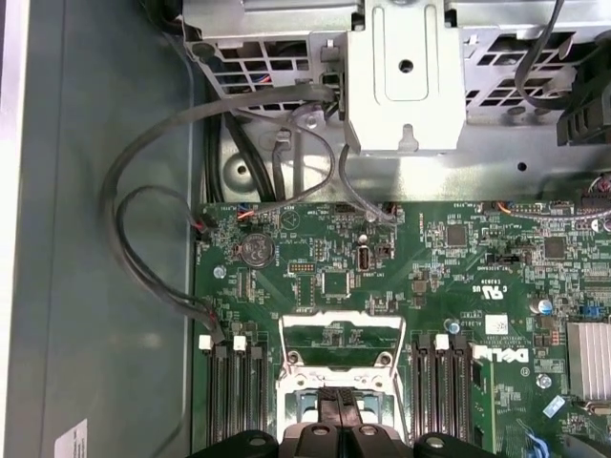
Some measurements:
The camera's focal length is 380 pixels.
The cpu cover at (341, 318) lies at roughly 17.8 centimetres from the camera.
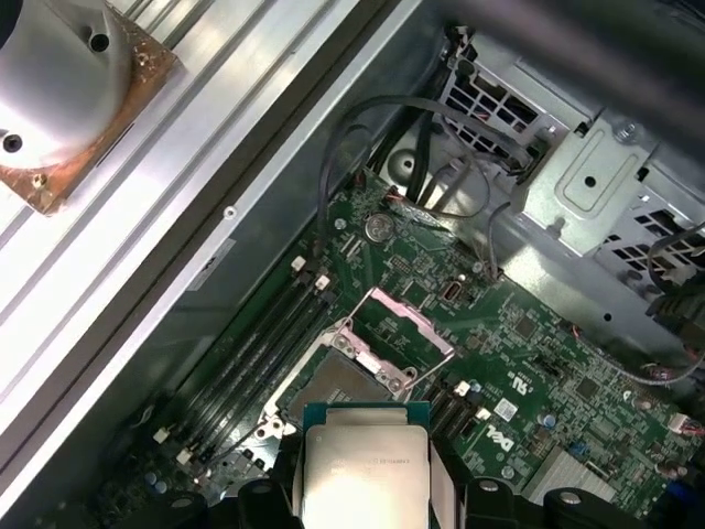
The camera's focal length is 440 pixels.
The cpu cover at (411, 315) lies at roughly 26.6 centimetres from the camera.
